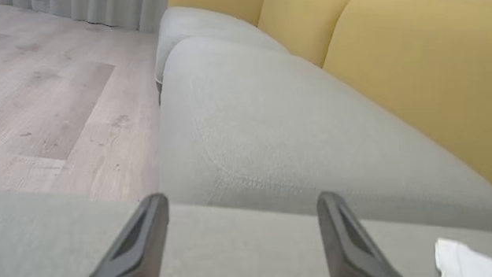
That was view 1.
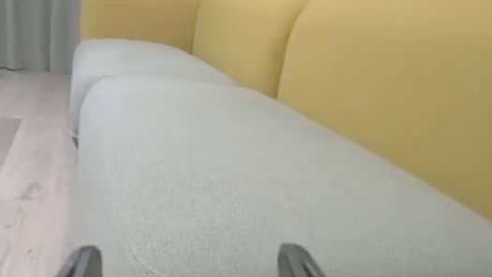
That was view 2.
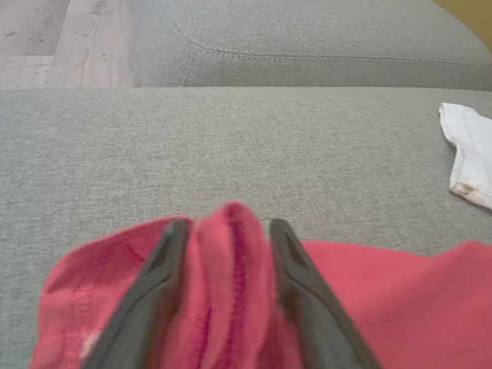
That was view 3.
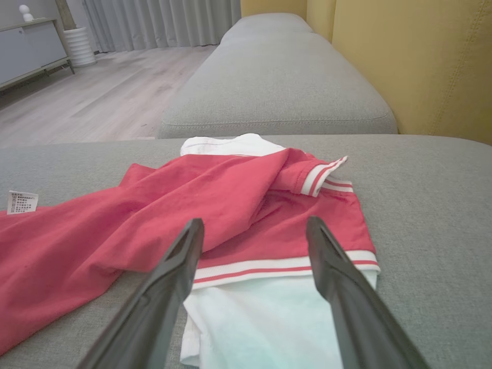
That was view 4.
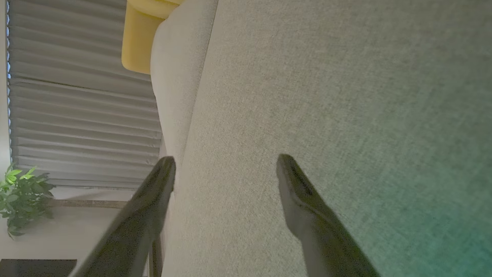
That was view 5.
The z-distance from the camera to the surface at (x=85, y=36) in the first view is 271.2 cm.
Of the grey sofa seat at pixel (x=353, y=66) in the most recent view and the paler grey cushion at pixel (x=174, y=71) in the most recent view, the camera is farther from the paler grey cushion.
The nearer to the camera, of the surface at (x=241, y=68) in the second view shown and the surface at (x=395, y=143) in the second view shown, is the surface at (x=395, y=143) in the second view shown.
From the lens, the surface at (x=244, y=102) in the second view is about 118.2 cm away.
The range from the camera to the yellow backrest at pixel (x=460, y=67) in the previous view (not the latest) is 43.5 cm.
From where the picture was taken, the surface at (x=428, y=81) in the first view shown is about 98.0 cm away.
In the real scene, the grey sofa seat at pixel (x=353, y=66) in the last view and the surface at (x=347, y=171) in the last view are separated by 5.0 cm, point to point.
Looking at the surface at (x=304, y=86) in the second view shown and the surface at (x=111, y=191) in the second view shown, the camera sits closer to the surface at (x=111, y=191) in the second view shown.
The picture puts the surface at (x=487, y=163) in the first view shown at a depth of 75.9 cm.
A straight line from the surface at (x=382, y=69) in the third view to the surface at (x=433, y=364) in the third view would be 42.1 cm long.
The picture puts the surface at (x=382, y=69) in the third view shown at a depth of 43.4 cm.
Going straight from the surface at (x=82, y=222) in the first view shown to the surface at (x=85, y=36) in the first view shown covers 273.6 cm.
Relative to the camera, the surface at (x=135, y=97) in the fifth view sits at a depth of 351.7 cm.
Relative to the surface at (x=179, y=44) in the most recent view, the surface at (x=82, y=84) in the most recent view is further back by 251.7 cm.
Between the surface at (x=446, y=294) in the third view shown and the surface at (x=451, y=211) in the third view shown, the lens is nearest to the surface at (x=446, y=294) in the third view shown.
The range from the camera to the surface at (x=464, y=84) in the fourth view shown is 44.0 cm.
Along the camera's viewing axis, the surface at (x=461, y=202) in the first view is 59.5 cm out.
